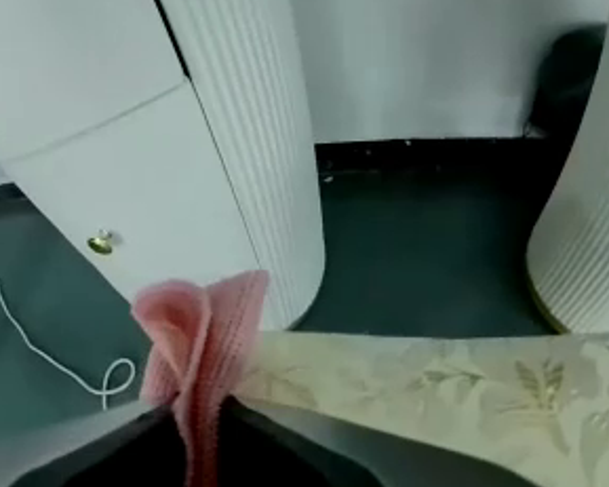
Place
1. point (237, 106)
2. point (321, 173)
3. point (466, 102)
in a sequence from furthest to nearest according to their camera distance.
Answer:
point (321, 173), point (466, 102), point (237, 106)

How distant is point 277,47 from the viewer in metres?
0.267

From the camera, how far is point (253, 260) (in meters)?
0.379

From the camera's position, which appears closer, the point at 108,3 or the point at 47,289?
the point at 108,3

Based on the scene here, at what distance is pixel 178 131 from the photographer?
22.3 cm

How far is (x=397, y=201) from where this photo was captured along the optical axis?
0.769 meters

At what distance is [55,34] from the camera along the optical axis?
5.04 inches

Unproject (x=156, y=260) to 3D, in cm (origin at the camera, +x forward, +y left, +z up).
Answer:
(31.0, 15.4, -1.9)

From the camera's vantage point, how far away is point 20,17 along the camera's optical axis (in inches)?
4.31

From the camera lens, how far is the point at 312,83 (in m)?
0.654

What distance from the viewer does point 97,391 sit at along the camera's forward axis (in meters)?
0.555

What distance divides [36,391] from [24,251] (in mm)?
528

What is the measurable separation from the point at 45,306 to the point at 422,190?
1.042 metres

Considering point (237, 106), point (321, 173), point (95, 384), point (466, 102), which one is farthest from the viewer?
point (321, 173)

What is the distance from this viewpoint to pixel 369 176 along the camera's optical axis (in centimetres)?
82.6

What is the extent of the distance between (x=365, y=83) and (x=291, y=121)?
1.327 ft

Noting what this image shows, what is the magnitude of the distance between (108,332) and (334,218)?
1.976 feet

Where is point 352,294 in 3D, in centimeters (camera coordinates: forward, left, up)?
(64.3, -9.6, -9.8)

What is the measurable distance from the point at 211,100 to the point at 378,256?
20.82 inches

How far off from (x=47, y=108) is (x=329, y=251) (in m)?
0.604

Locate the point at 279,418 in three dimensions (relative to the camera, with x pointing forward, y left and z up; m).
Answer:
(0.090, 0.005, -0.052)

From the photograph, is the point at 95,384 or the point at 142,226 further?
the point at 95,384

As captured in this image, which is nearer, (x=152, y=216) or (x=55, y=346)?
(x=152, y=216)
